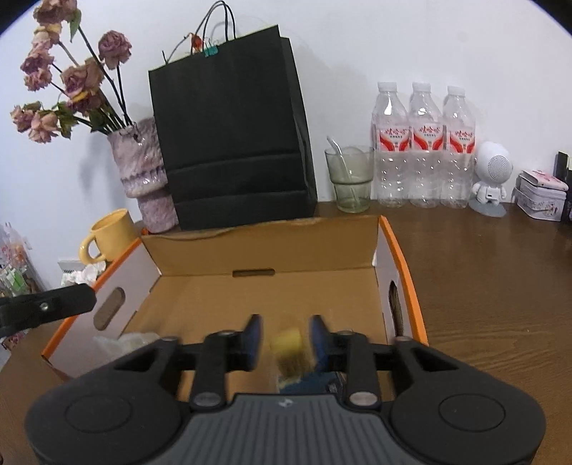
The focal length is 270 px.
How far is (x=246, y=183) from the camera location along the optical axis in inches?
16.70

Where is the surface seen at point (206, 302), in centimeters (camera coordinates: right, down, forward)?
(-10.1, 5.6, 31.9)

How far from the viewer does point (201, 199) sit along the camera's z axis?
0.457 meters

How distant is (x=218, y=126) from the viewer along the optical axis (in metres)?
0.380

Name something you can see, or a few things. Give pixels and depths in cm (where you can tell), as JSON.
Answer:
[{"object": "small yellow packet", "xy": [289, 345]}, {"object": "brown wooden tabletop", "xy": [501, 271], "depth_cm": 26.9}, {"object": "black paper bag", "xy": [228, 125], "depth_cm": 37.5}]

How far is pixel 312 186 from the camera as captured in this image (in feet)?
1.498

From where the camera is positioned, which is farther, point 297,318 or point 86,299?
point 297,318

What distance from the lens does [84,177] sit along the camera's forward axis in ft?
2.080

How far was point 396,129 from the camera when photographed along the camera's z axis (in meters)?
0.374

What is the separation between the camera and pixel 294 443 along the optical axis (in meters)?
0.042

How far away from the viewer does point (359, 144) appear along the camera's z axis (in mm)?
457

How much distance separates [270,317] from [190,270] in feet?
0.505

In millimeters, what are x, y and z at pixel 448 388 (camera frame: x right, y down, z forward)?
(42, 34, 53)

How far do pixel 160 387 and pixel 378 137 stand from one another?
1.486 feet

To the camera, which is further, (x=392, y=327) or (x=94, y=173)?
(x=94, y=173)

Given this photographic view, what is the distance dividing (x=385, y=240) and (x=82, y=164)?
857mm

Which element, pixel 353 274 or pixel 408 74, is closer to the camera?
pixel 353 274

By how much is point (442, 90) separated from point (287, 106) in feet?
0.962
